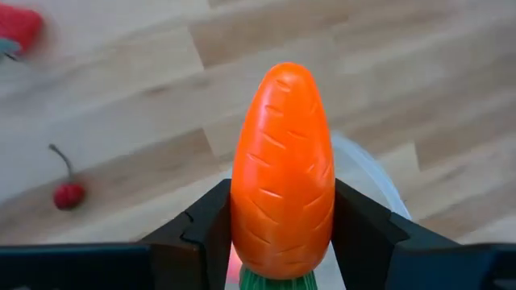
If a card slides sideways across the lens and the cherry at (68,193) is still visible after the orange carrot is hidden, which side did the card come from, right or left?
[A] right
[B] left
[A] right
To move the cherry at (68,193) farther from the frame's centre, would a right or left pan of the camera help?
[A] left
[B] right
[B] right
